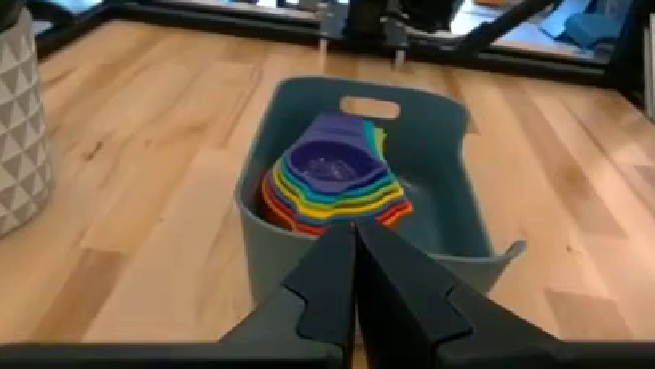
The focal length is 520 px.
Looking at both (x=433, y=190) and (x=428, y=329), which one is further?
(x=433, y=190)

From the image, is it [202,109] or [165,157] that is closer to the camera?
[165,157]

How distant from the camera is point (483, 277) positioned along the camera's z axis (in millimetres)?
249

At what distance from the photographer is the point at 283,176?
0.293 meters

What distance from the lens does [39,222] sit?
338mm

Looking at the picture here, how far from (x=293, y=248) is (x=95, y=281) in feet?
0.467

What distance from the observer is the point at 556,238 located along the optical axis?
1.346 ft

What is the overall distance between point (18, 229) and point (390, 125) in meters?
0.278

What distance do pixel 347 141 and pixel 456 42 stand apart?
1.644 ft

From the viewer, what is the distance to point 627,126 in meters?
0.631

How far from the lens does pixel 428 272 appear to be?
3.15 inches

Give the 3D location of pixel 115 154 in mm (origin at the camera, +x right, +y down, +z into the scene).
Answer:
(-177, -26, 422)

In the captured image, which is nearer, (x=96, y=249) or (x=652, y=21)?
(x=96, y=249)

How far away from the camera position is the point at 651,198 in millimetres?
485

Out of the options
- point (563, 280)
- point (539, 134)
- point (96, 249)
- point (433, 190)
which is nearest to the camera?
point (96, 249)

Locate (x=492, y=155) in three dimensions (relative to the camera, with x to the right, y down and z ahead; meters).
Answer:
(0.162, -0.029, 0.519)

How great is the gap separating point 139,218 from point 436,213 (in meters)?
0.221

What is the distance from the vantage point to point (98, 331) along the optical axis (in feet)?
0.901

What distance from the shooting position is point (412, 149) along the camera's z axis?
424mm

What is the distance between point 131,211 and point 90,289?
0.077 meters

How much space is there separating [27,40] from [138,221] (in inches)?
5.33

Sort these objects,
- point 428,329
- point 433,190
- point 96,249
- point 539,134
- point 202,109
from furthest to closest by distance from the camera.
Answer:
point 539,134, point 202,109, point 433,190, point 96,249, point 428,329

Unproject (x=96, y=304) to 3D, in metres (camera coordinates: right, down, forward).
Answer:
(-0.131, 0.067, 0.290)
